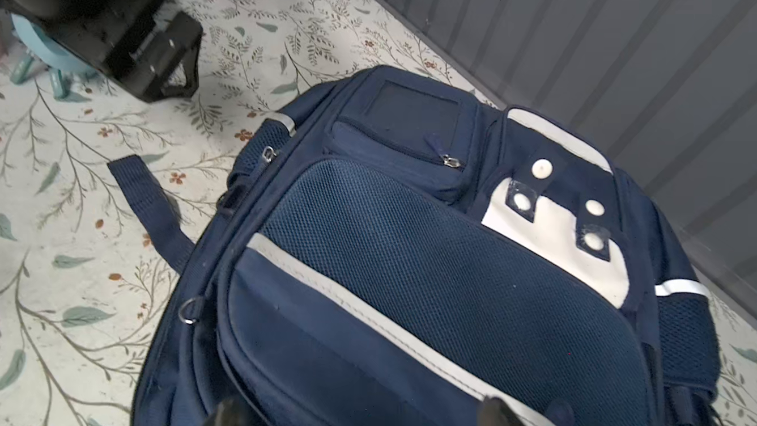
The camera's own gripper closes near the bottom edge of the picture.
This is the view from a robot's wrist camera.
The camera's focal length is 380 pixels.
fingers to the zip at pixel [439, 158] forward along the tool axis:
0.229 m
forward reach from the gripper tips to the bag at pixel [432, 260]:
0.139 m
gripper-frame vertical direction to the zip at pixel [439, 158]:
down
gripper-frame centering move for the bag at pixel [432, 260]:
0.044 m right, 0.054 m down
